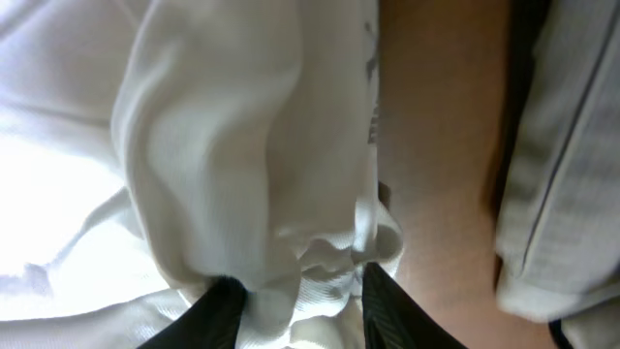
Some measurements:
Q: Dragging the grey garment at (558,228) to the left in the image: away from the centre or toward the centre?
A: toward the centre
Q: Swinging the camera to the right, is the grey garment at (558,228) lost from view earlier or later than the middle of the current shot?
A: later
